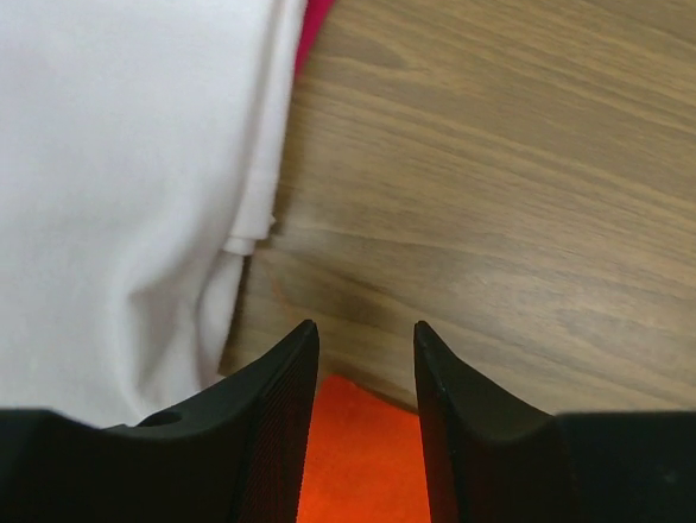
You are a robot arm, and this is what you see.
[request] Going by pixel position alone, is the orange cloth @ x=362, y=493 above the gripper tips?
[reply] no
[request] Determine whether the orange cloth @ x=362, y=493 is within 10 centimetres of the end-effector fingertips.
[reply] yes
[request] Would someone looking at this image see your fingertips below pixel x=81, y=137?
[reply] yes
